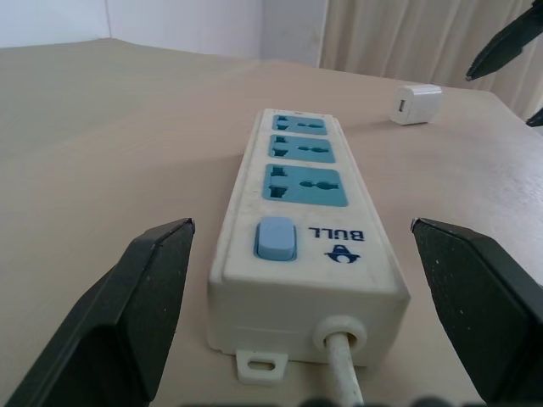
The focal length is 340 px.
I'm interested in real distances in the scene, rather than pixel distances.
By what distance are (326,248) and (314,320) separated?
0.073ft

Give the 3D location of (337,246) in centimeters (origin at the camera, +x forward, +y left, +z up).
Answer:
(10.6, -2.1, -1.3)

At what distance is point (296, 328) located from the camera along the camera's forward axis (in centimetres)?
9.9

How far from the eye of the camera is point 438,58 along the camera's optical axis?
3.410 ft

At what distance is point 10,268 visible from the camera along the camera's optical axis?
13.2 centimetres

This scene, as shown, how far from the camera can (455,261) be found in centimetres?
8.1

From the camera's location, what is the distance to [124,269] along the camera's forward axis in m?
0.067

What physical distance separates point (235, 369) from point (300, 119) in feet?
0.519

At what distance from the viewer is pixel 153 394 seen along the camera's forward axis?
6.8cm

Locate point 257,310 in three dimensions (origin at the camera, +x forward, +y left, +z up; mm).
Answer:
(96, 4, -31)

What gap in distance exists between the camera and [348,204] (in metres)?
0.130

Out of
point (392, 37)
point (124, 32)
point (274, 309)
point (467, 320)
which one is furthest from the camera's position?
point (392, 37)

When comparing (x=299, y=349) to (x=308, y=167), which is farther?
(x=308, y=167)

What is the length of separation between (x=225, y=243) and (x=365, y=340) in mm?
51

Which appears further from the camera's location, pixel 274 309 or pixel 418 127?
pixel 418 127

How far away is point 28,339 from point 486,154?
1.122ft

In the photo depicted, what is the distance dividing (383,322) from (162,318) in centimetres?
6.1

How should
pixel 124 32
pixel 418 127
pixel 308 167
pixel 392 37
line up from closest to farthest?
pixel 308 167 < pixel 418 127 < pixel 124 32 < pixel 392 37

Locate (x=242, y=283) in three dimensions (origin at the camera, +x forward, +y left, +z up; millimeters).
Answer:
(92, 8, -22)

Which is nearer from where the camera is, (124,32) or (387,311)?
(387,311)

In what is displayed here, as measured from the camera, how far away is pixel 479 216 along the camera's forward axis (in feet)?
0.658

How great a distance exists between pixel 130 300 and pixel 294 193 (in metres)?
0.085

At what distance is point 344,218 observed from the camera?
12.1 cm
